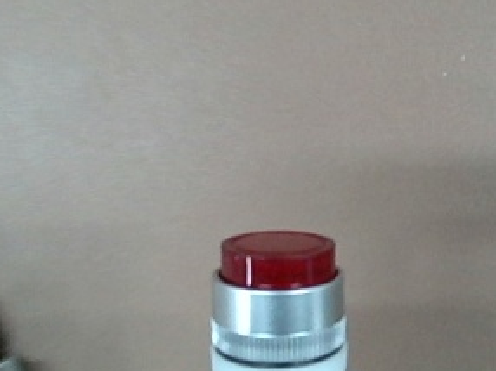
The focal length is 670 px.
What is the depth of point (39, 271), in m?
0.269
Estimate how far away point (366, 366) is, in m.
0.277
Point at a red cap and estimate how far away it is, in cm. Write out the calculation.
Position in the image: (274, 260)
Opposite edges: (222, 260), (333, 260)
Span in the image = 333 - 222 = 111 px
Physical span ≈ 2.2 cm
Distance from the camera = focal length · physical span / span in the image = 670 · 2.2 / 111 = 13.3 cm
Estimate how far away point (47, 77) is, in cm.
26.3
